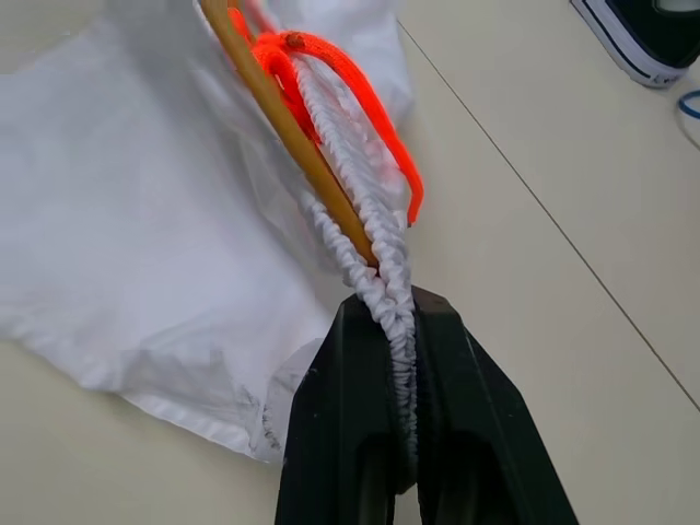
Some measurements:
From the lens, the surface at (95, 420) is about 18.2 centimeters away.
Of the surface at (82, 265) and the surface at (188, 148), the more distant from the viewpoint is the surface at (188, 148).
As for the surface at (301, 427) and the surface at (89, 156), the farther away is the surface at (89, 156).
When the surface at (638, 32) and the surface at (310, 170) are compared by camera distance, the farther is the surface at (638, 32).
